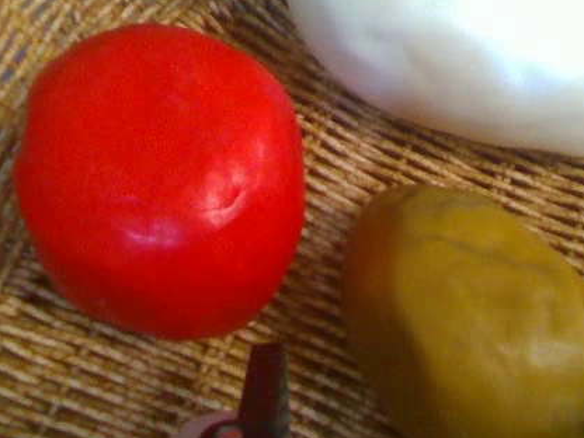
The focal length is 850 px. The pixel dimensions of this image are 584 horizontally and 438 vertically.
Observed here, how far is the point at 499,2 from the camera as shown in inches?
8.62

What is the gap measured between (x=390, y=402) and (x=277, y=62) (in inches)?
4.50

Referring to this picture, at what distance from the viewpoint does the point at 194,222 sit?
0.186 meters

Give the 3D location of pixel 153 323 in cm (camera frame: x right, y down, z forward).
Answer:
(-3.3, 2.5, 20.1)

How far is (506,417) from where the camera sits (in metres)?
0.188

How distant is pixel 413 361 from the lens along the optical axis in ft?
0.656

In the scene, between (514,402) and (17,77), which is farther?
(17,77)

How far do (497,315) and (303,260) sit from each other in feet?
0.225

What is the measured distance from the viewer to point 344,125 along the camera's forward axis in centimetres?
26.3

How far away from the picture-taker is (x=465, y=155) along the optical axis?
26.4 cm

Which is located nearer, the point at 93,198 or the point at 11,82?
the point at 93,198

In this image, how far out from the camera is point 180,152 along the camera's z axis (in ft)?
0.619

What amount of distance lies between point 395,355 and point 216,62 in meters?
0.083

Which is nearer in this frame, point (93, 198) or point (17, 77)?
point (93, 198)

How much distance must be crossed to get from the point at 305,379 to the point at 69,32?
0.394 ft

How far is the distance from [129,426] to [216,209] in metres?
0.071

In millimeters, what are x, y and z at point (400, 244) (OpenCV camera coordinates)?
(27, 6, 209)

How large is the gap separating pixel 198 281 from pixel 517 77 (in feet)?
0.332

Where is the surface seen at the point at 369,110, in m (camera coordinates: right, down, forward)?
(0.024, -0.034, 0.265)

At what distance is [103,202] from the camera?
0.185m

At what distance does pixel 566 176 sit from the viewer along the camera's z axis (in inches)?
10.46
